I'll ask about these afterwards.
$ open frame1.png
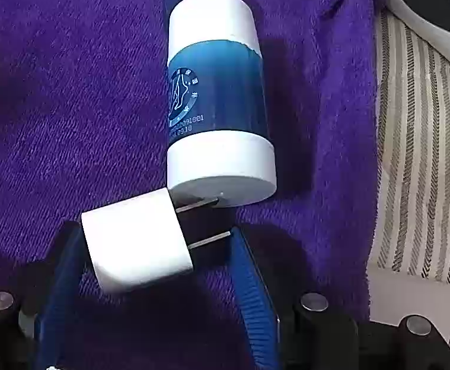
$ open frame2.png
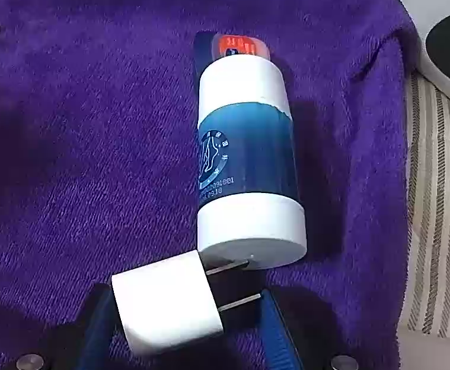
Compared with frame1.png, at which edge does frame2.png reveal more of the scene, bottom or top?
top

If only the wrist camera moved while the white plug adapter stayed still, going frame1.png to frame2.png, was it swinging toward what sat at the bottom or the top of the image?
the top

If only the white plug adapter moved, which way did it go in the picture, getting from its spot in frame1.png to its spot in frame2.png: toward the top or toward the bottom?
toward the bottom

